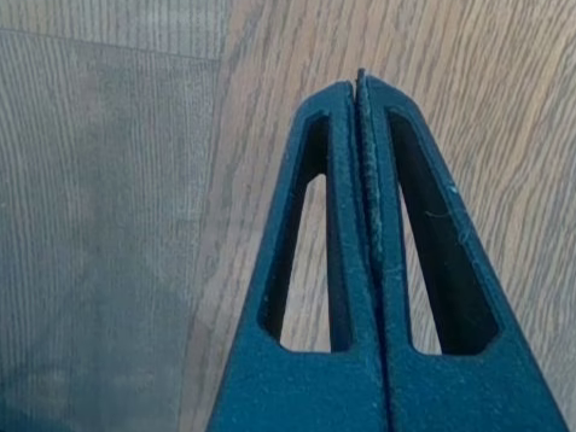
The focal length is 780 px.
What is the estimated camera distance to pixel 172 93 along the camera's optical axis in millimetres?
436

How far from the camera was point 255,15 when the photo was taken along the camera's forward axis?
41.4 cm

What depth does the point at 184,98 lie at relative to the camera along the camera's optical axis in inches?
17.19

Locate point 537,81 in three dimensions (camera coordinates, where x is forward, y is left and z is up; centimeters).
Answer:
(42.5, -13.8, 7.5)

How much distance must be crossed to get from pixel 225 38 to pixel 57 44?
94mm

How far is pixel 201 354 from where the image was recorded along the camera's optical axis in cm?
51.6

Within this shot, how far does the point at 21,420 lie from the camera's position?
54.5 centimetres

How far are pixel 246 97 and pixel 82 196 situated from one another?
118 mm

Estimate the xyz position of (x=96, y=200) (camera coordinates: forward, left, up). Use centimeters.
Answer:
(46.8, 11.6, 1.0)

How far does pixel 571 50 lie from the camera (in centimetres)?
41.7

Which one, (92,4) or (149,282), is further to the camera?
(149,282)

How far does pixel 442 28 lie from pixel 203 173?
0.525 feet

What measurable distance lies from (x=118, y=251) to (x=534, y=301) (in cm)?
25.9

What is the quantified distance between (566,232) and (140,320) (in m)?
0.270

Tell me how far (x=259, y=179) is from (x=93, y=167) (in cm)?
9.8

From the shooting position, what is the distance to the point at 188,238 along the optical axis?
47.7 centimetres

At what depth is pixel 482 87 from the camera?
42.9 cm

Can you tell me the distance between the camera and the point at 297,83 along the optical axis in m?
0.431

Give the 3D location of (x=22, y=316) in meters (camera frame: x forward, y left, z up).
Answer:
(0.508, 0.172, -0.064)
